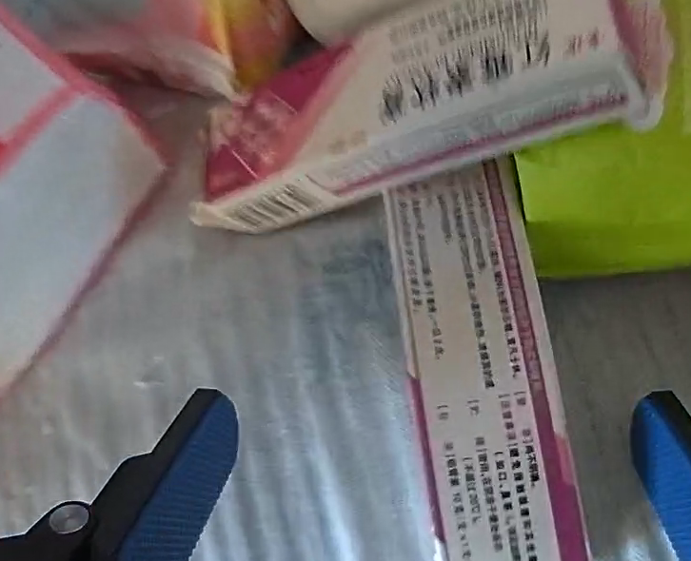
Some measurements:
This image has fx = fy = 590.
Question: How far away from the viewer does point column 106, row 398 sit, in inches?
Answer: 5.7 inches

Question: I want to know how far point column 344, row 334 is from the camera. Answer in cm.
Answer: 13.5 centimetres

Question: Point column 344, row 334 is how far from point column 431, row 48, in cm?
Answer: 6.6 centimetres

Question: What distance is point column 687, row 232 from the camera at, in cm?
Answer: 10.0 centimetres

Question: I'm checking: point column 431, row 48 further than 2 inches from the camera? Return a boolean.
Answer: True

